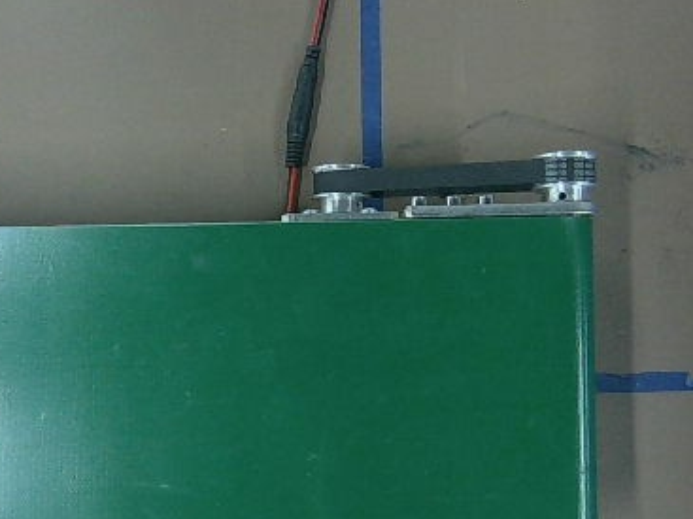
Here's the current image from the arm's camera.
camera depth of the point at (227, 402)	36.5 cm
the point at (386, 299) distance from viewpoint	36.8 cm
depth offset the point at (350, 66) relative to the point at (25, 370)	7.5 cm
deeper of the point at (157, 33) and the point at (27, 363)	the point at (157, 33)
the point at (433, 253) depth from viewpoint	36.9 cm
